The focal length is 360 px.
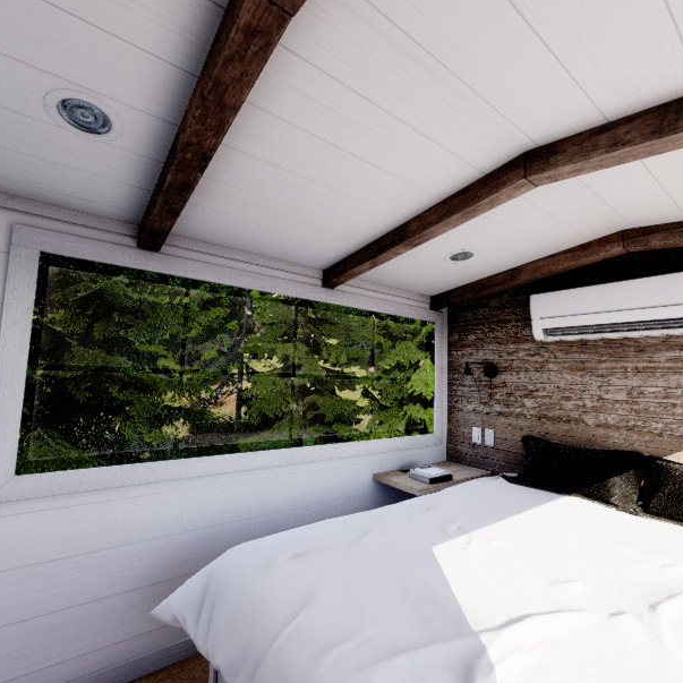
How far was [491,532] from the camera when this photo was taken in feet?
5.26

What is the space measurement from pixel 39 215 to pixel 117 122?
749 millimetres

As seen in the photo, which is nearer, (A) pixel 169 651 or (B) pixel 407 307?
(A) pixel 169 651

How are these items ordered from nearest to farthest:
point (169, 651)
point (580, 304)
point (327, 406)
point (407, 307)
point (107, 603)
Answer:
1. point (107, 603)
2. point (169, 651)
3. point (580, 304)
4. point (407, 307)
5. point (327, 406)

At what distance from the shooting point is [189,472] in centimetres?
190

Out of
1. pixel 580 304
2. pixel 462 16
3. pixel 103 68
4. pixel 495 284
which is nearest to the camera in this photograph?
pixel 462 16

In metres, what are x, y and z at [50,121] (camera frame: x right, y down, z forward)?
(-0.96, -0.73, 1.17)

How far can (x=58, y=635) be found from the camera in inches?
61.1

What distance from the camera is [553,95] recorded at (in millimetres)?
1130

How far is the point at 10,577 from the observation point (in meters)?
1.47

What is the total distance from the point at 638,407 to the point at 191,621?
101 inches

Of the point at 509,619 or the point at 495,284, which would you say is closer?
the point at 509,619

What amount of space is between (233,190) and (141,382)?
6499 mm

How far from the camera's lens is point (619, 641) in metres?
0.96

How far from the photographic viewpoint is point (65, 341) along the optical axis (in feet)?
23.1

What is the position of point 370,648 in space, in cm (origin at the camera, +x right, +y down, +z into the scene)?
(7, 76, 89)

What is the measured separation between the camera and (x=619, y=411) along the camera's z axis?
7.54 ft

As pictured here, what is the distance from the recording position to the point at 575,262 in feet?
7.63

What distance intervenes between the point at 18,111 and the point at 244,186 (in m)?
0.75

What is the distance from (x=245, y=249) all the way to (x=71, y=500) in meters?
1.52

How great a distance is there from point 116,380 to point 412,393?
8.43 metres

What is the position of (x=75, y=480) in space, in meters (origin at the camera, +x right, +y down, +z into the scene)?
(-1.20, 0.63, 1.60)

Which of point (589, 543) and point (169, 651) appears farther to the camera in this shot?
point (169, 651)
